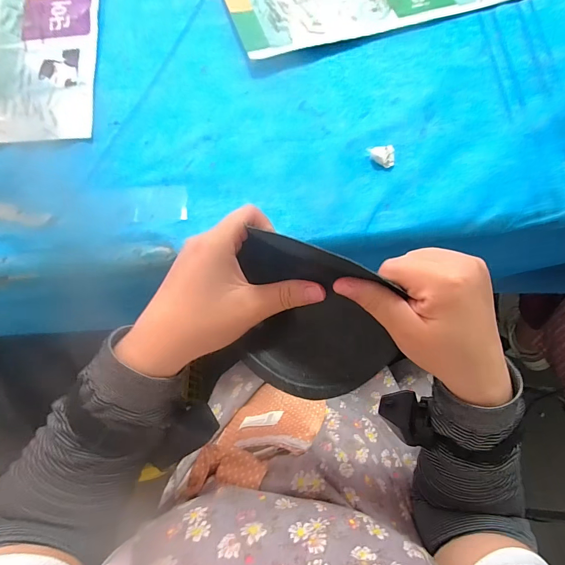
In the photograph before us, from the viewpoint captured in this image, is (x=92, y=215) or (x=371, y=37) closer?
(x=92, y=215)

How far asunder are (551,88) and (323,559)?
0.576 meters

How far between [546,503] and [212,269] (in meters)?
1.221

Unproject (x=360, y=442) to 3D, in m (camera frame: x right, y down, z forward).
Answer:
(0.093, 0.189, 0.382)

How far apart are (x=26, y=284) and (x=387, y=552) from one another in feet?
1.469

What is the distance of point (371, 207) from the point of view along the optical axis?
1.322 feet

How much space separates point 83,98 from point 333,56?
309 mm

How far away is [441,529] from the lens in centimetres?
30.1

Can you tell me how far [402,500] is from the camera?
1.116 feet

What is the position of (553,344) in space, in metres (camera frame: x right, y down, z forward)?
(0.523, 0.120, 0.611)

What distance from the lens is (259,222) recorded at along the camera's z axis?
0.890 feet

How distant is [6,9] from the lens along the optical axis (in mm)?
562

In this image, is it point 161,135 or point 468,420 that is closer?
point 468,420

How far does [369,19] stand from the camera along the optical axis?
50.1 cm

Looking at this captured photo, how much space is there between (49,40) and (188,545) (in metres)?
0.612

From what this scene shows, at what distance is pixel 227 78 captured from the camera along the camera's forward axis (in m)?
0.491

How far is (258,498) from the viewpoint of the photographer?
28.7 centimetres

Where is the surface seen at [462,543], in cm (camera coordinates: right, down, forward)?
(16.4, 23.8, 27.3)

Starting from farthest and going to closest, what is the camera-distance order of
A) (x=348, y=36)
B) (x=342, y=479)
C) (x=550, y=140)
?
(x=348, y=36) > (x=550, y=140) > (x=342, y=479)

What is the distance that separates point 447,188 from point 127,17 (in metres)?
0.468

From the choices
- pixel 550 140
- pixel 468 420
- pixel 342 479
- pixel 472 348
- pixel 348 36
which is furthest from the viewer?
pixel 348 36

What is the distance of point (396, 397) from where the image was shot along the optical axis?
28.6 cm

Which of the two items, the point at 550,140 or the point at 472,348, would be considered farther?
the point at 550,140
